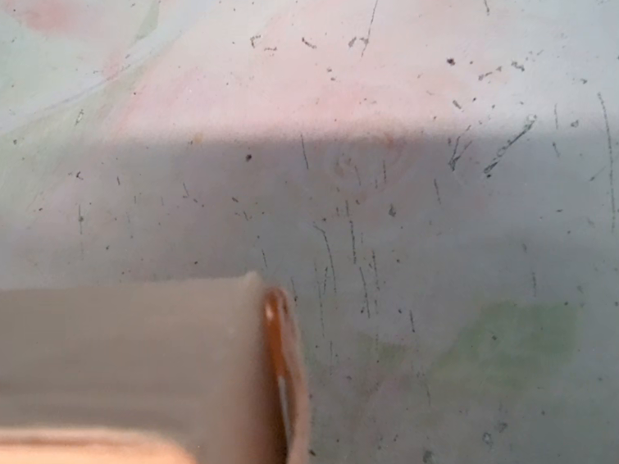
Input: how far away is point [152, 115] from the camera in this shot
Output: 0.29 m
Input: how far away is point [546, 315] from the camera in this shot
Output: 0.19 m
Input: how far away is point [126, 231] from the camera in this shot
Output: 0.27 m
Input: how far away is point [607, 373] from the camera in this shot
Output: 0.18 m
